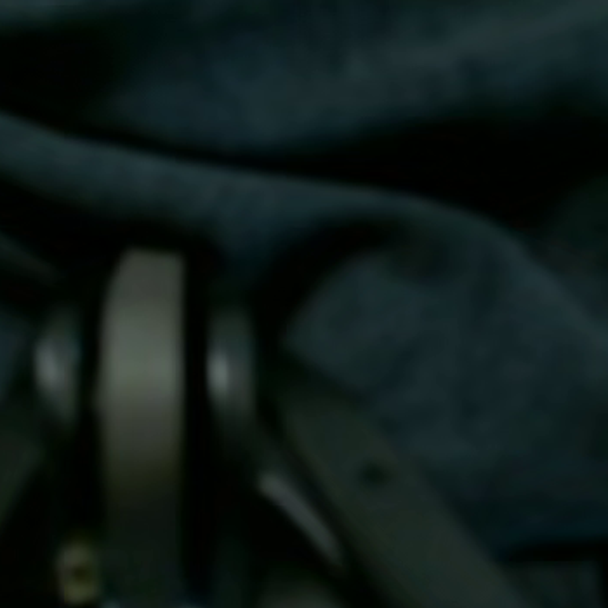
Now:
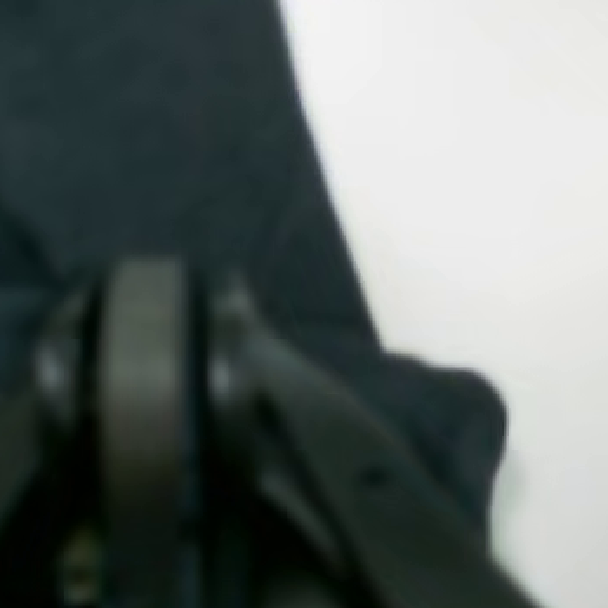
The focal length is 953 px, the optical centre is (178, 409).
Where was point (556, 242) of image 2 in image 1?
out of view
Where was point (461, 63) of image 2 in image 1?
out of view
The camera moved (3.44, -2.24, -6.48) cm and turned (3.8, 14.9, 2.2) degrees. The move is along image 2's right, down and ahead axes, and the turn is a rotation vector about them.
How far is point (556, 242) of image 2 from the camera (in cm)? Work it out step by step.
Match in image 1: out of view, so can't triangulate
Estimated depth ≈ 22.3 cm
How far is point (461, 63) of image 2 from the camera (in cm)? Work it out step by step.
Match in image 1: out of view, so can't triangulate
Estimated depth ≈ 21.6 cm
